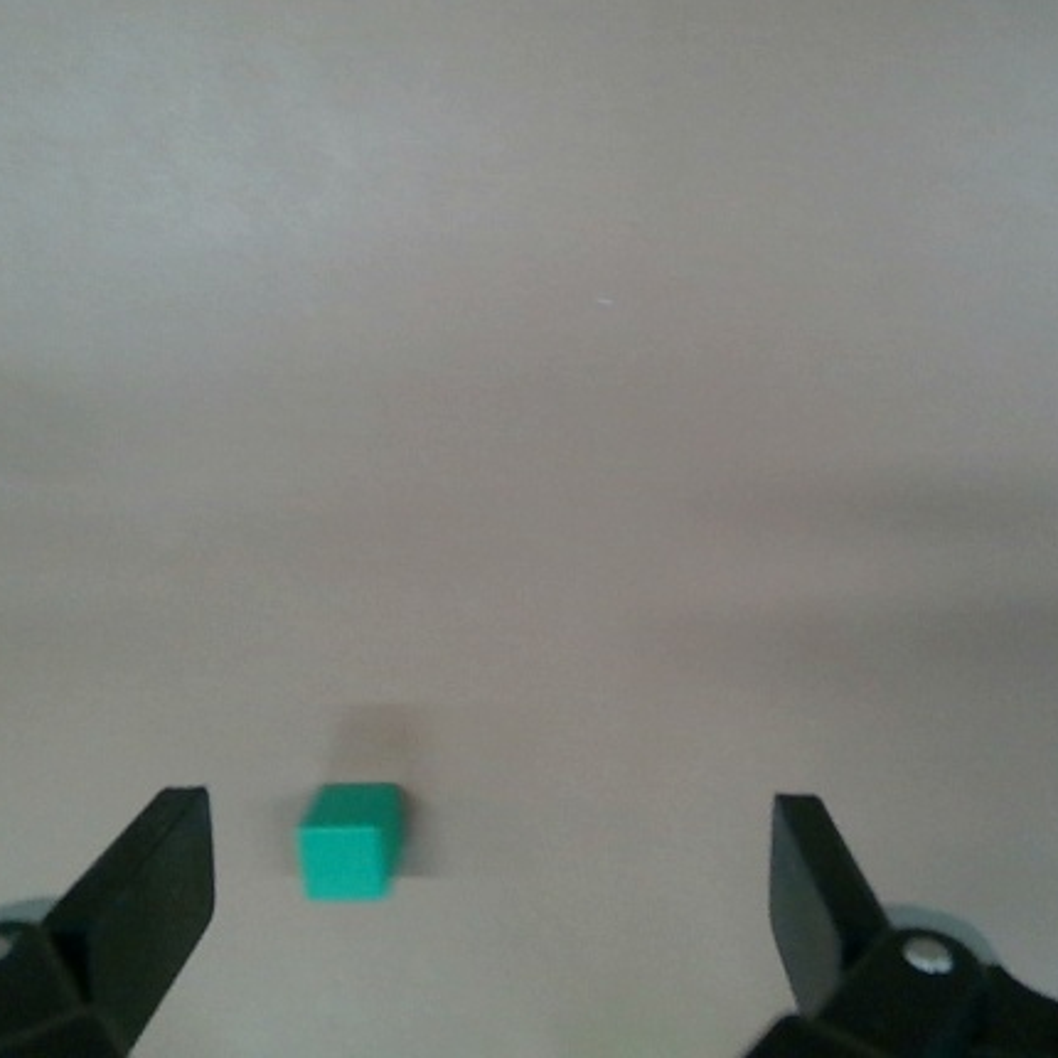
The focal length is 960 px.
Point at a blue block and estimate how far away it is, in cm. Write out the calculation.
Position in the image: (353, 825)
Edges: (351, 783), (351, 899)
Apparent size = 899 − 783 = 116 px
Real size ≈ 6.6 cm
Distance = focal length × real size / apparent size = 960 × 6.6 / 116 = 54.6 cm
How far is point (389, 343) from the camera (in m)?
0.536
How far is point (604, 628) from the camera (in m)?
0.565
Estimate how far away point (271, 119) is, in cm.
51.4
